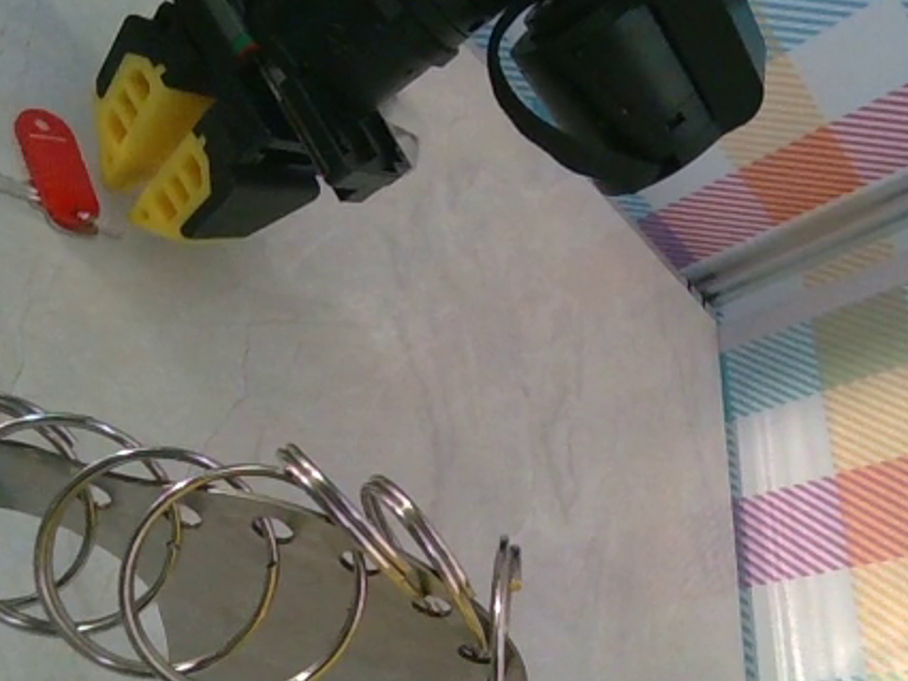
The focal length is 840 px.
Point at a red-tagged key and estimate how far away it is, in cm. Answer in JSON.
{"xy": [48, 139], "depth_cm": 31.5}
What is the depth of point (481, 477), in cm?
46.6
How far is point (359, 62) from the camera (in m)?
0.261
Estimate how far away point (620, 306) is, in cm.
67.5
